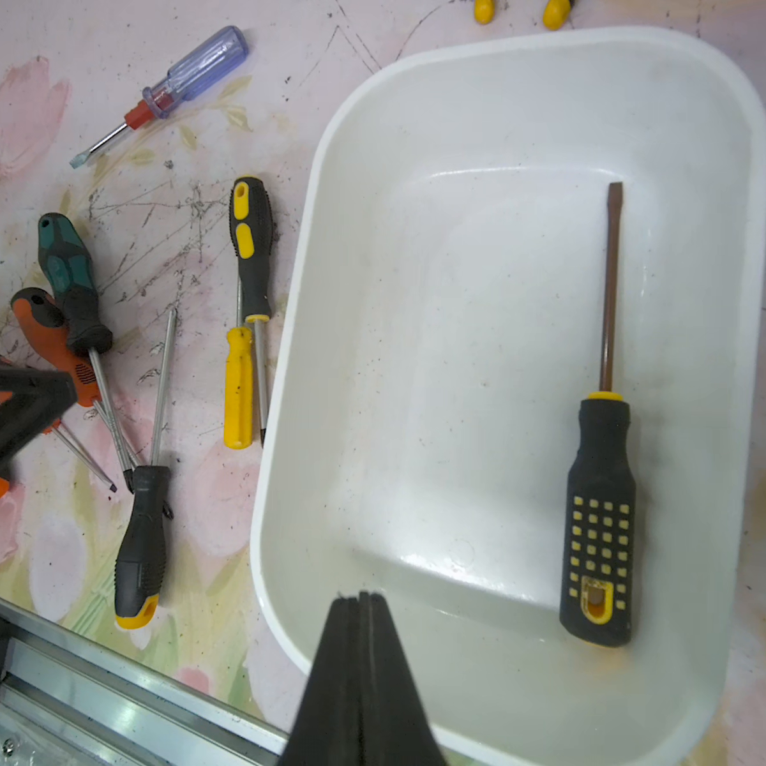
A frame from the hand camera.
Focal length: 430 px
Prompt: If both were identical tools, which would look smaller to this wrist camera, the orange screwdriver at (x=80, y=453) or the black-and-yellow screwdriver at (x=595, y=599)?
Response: The orange screwdriver.

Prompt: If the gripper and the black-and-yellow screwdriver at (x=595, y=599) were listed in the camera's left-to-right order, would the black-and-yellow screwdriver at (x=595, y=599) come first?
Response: No.

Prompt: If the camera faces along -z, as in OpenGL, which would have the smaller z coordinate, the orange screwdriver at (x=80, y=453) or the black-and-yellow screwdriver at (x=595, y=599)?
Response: The orange screwdriver.

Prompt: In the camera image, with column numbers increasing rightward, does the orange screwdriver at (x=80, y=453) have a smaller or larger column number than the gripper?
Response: Smaller.

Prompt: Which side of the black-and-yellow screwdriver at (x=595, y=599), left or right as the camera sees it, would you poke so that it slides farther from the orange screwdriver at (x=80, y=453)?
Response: Left.

